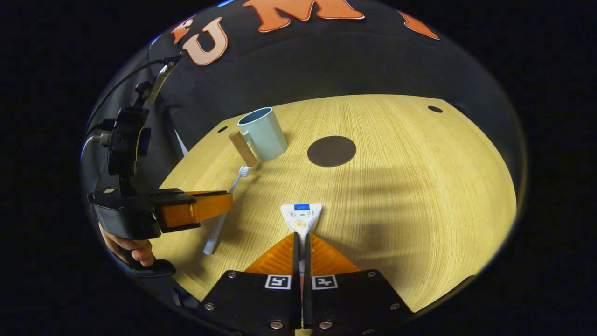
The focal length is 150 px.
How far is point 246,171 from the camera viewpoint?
0.827ft

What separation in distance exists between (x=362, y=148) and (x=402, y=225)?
0.17 metres

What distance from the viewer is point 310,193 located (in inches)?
8.81

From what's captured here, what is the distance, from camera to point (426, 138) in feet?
0.75

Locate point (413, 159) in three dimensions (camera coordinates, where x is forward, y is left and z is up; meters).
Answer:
(0.207, -0.199, 0.025)

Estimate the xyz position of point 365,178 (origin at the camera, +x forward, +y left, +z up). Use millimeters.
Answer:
(215, -100, -11)

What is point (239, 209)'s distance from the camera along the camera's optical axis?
23.9 cm

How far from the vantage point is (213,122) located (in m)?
0.70

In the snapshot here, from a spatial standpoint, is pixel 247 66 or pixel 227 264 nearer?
pixel 227 264

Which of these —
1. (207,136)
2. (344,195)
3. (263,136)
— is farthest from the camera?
(207,136)

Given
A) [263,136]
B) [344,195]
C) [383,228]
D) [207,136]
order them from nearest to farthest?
[383,228]
[344,195]
[263,136]
[207,136]

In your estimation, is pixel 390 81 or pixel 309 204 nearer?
pixel 309 204

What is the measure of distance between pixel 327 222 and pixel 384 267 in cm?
10.3

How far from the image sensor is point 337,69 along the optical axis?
385 mm

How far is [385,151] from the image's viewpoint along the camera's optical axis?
0.24 m

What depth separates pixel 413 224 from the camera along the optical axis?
0.14 metres

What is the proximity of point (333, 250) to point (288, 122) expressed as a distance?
15.91 inches

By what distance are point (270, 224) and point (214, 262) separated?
0.433 feet

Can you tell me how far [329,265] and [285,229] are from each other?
4.54 inches

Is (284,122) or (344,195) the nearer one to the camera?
(344,195)

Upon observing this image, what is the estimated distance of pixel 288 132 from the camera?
0.38 metres

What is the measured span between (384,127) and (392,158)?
119 mm

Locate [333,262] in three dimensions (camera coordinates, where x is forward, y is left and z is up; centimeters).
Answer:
(8.9, -2.4, -7.5)
